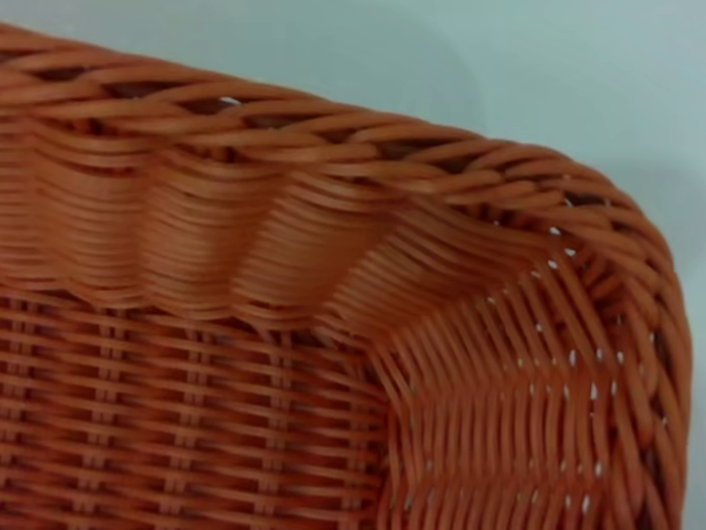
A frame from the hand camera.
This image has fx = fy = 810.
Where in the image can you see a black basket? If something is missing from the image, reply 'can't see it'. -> can't see it
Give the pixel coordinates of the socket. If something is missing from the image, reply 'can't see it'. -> can't see it
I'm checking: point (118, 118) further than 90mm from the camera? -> Yes.
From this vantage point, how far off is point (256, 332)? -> 228mm.
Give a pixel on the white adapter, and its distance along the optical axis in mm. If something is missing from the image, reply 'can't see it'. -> can't see it
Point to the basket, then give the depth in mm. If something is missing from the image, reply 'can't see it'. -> (308, 236), 184mm
